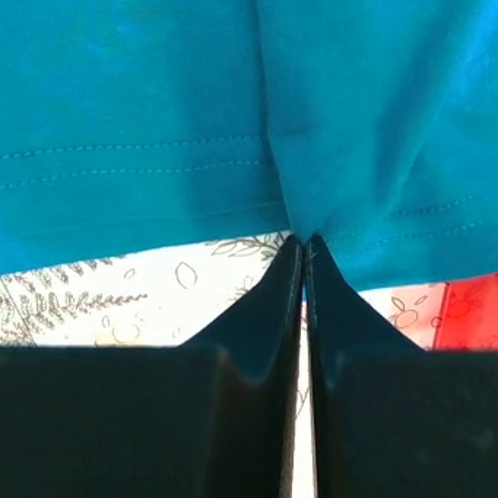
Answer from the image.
The lateral offset of the teal cloth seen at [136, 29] from the gripper fingertips is 0.03 meters to the left.
